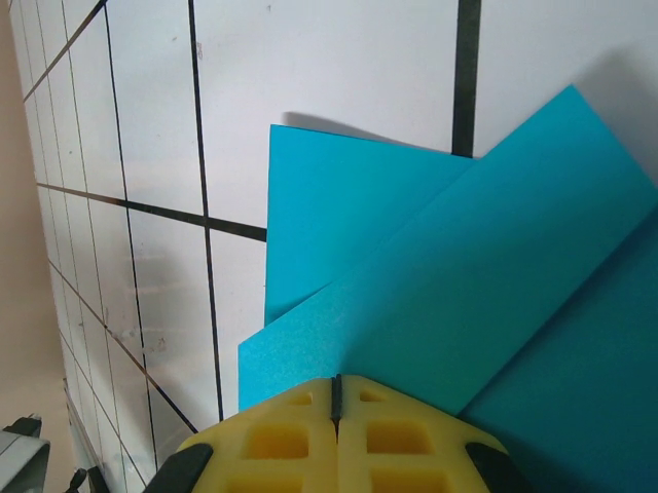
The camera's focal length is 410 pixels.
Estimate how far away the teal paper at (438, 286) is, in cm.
6.6
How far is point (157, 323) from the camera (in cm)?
20.6
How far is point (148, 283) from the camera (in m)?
0.209
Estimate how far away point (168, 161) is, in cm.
16.3
